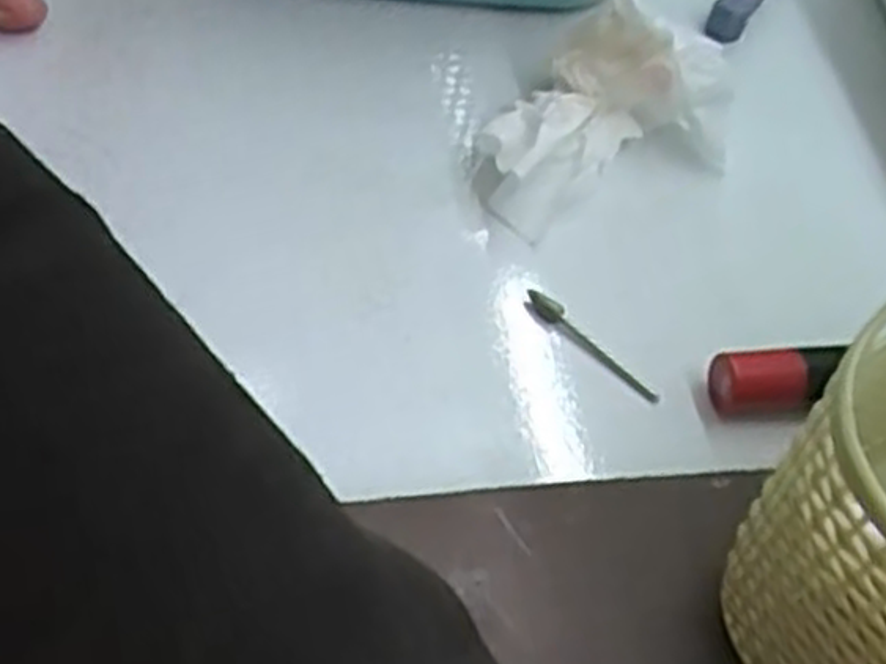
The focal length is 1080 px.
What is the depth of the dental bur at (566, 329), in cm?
29.1
